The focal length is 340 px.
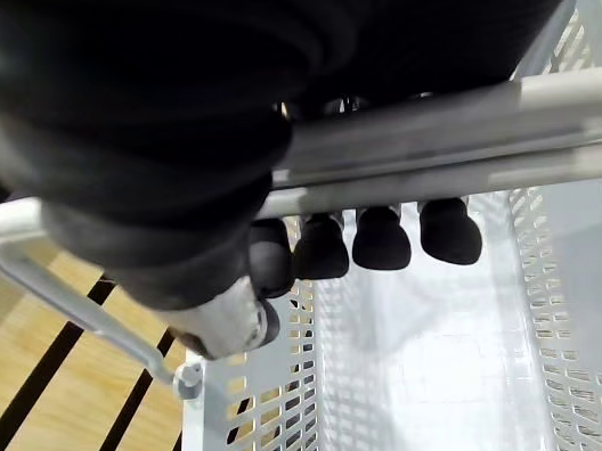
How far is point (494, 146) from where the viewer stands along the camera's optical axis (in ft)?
0.22

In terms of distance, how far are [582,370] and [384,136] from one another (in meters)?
0.25

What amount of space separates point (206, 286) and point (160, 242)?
1.5 centimetres

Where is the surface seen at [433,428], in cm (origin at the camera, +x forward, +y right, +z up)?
(28.7, 11.7, -17.8)

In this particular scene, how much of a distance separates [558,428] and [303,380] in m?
0.21

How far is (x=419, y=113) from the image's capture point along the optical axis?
6.7cm

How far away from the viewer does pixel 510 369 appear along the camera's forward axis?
0.28 metres

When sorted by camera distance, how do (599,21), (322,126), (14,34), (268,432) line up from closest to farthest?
(14,34)
(322,126)
(599,21)
(268,432)

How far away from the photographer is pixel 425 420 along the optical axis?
290mm

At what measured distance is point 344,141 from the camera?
7.2 centimetres

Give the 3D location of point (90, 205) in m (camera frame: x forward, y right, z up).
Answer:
(0.045, -0.026, 0.002)

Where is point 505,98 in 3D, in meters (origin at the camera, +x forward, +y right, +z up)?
(0.063, 0.037, 0.023)

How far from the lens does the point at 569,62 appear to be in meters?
0.19

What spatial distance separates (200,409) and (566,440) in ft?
0.89

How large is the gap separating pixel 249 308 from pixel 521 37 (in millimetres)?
73

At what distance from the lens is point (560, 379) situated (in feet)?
0.82

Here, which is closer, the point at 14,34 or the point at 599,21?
the point at 14,34

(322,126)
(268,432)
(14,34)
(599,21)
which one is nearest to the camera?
(14,34)

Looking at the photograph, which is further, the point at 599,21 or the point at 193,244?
the point at 599,21

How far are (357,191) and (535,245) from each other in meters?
0.26

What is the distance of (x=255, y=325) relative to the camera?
3.49 inches

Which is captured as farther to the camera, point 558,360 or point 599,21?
point 558,360

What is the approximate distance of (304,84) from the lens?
5.4 centimetres
